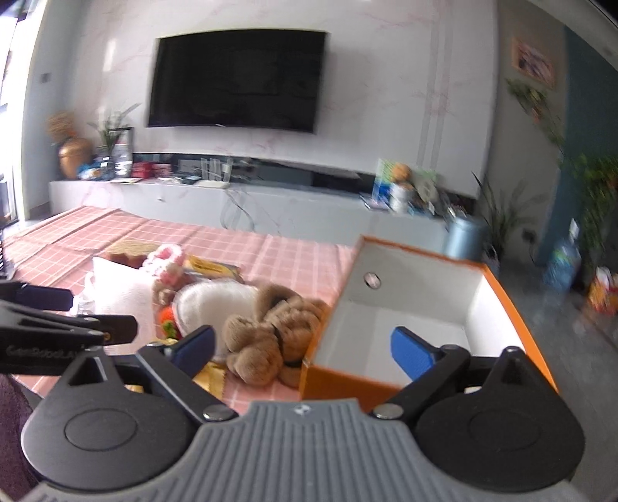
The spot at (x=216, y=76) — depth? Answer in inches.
60.8 inches
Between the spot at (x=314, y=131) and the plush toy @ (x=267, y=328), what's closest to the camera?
the plush toy @ (x=267, y=328)
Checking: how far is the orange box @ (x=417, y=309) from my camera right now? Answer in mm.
449 millimetres
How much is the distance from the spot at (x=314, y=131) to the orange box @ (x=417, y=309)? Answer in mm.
1484 millimetres
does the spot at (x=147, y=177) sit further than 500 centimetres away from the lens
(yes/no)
no
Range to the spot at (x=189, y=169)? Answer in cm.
189.1 centimetres
